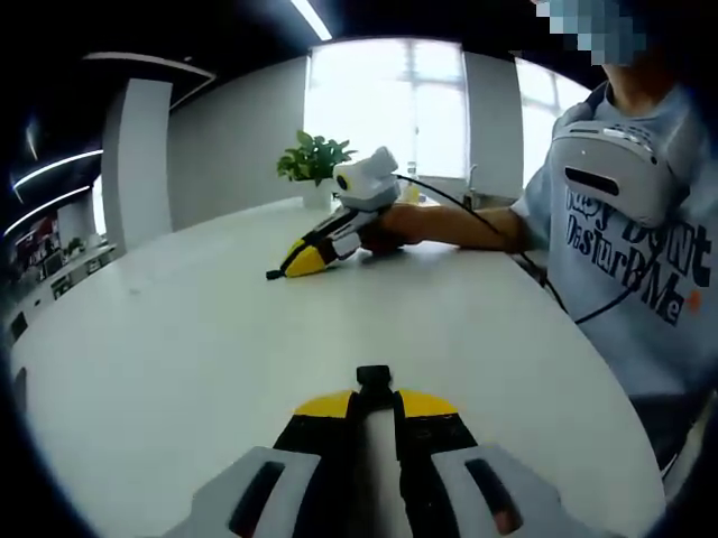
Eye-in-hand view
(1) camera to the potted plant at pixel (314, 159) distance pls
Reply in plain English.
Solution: Seen from the camera, the potted plant at pixel (314, 159) lies at a depth of 91.4 cm.
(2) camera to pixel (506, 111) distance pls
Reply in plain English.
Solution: Seen from the camera, pixel (506, 111) lies at a depth of 164.9 cm.
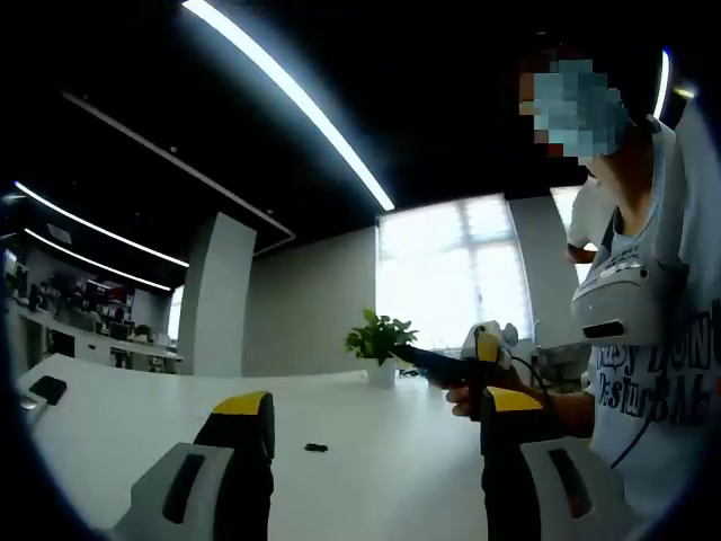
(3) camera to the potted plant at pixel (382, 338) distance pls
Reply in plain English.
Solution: Seen from the camera, the potted plant at pixel (382, 338) lies at a depth of 108.3 cm.
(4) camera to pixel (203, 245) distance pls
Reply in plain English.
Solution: Seen from the camera, pixel (203, 245) lies at a depth of 265.4 cm.
